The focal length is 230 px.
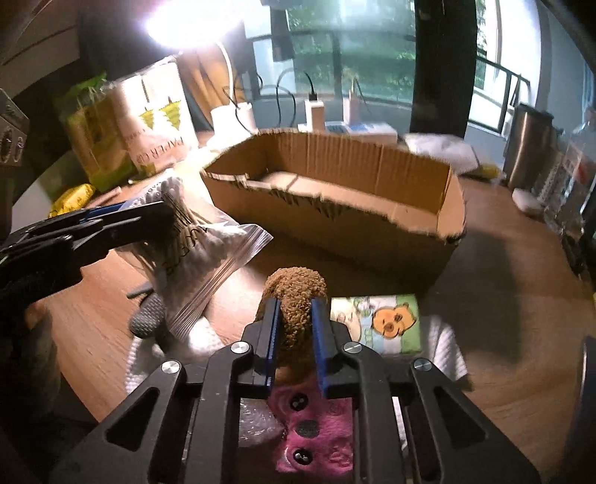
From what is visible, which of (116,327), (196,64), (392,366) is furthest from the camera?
(196,64)

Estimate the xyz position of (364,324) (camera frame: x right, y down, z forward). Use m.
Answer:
(0.047, 0.054, 0.142)

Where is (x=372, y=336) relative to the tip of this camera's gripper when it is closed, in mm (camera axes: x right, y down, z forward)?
(50, 25, 6)

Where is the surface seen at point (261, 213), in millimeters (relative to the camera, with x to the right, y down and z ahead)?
(-33, -30, 223)

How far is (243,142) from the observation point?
27.7 cm

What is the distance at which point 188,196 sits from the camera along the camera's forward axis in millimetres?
134

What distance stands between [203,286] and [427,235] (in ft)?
0.49

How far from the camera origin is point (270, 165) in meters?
0.33

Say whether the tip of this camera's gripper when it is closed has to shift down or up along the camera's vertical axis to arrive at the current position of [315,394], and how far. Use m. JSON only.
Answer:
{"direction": "down", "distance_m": 0.052}

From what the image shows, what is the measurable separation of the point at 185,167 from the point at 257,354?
1.363 feet

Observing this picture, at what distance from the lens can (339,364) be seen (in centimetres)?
7.4

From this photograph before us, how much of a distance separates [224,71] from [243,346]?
517 millimetres

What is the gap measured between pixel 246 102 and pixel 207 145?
13.0 centimetres

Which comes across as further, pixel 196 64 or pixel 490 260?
pixel 196 64

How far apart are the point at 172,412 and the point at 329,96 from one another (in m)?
0.63

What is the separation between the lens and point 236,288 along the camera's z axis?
203 millimetres

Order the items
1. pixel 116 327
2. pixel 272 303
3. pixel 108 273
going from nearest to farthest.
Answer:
1. pixel 272 303
2. pixel 116 327
3. pixel 108 273

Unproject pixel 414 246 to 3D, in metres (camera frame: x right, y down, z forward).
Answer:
(0.088, 0.002, 0.152)

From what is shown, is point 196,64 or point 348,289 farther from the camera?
point 196,64

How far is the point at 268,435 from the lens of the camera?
0.10 meters

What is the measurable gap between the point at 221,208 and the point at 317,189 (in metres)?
0.12

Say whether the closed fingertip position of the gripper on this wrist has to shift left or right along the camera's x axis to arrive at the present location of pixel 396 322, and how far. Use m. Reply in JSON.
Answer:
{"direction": "right", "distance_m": 0.067}

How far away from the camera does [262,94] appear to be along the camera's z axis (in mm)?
426

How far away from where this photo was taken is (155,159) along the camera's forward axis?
367mm

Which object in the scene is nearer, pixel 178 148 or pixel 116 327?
pixel 116 327

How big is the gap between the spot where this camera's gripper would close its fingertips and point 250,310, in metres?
0.07

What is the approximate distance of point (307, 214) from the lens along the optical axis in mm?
188
